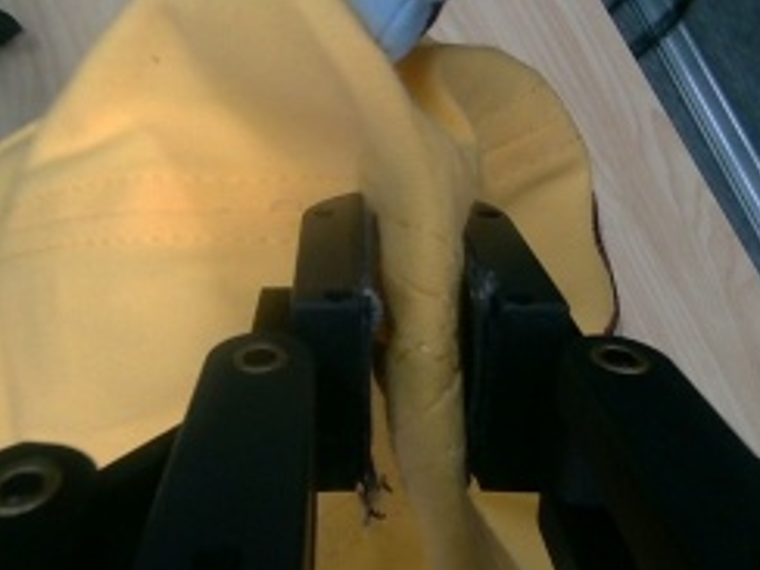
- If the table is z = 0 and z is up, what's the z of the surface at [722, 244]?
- It's 0.000 metres up.
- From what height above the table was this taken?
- It's 0.370 metres up.
